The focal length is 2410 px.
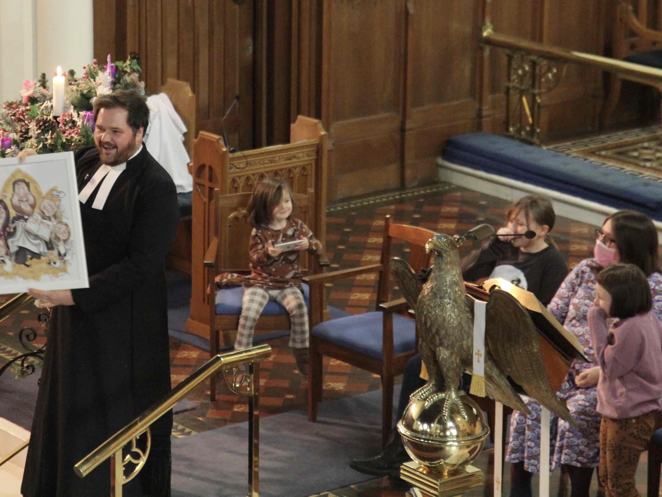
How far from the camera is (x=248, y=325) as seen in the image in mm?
11473

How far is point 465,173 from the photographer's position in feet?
64.3

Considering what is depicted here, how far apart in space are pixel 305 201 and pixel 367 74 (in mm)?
6506

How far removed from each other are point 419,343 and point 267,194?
6970mm

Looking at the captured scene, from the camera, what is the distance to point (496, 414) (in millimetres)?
5606

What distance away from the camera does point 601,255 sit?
30.2ft

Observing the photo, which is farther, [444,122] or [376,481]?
[444,122]

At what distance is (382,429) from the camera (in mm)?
10683

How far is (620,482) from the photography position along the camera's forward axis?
8520 mm

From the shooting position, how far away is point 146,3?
54.8 ft

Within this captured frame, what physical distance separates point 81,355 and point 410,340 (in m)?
2.79

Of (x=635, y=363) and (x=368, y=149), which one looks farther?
(x=368, y=149)

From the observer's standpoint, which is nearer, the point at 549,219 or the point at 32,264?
the point at 32,264

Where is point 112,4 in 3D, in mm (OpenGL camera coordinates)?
(-1509, 1685, -16609)

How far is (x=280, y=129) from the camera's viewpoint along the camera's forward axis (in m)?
18.7

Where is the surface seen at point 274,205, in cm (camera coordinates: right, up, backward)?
(-27, 20, -1148)

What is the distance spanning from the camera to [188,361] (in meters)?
12.5

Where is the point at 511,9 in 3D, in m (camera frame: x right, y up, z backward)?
(1.52, 2.02, -20.36)

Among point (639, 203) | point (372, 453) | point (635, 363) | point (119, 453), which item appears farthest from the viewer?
point (639, 203)

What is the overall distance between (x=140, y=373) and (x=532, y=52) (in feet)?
38.8

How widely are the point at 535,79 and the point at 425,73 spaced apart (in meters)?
1.21

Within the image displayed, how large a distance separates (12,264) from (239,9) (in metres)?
10.8

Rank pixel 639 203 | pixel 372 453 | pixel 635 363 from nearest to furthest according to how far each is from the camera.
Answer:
1. pixel 635 363
2. pixel 372 453
3. pixel 639 203
